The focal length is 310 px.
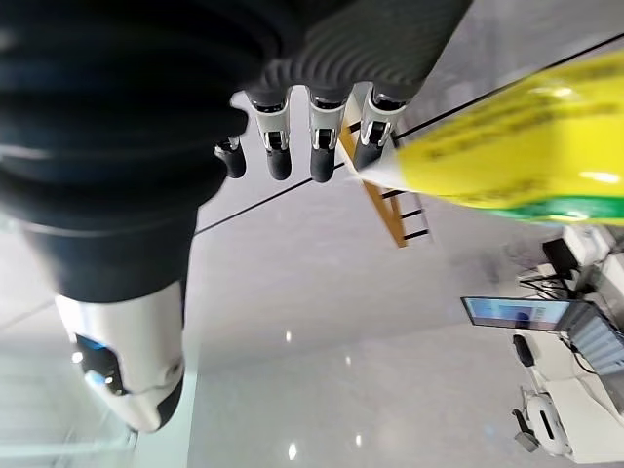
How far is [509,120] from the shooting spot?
0.10 m

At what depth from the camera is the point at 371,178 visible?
0.19m

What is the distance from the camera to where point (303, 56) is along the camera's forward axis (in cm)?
9.3

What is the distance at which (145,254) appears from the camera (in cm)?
7.8

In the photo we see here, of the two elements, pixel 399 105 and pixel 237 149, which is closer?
pixel 399 105

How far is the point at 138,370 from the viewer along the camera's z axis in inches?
4.32

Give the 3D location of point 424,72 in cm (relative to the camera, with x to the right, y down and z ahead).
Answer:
(4.4, -6.1, 10.6)

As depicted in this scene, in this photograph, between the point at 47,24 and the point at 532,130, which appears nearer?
the point at 47,24

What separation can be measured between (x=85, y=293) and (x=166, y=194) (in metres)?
0.04

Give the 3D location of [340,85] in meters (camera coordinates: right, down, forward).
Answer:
(0.016, -0.060, 0.112)

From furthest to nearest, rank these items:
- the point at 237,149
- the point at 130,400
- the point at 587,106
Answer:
1. the point at 237,149
2. the point at 130,400
3. the point at 587,106

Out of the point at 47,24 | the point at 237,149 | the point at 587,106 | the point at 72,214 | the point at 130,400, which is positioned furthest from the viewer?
the point at 237,149

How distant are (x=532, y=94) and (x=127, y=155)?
11.9 centimetres

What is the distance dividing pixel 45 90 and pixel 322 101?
0.11 metres

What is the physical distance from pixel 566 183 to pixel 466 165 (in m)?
0.04

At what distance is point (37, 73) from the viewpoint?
45mm

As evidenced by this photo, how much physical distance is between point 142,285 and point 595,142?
137 mm

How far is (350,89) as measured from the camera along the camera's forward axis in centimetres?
12.2

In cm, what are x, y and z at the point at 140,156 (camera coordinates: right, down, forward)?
(-3.2, -1.9, 6.3)

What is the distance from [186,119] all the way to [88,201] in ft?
0.09

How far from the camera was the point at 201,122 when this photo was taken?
0.07m

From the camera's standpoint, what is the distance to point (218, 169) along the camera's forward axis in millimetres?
76

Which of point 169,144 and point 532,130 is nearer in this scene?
point 169,144
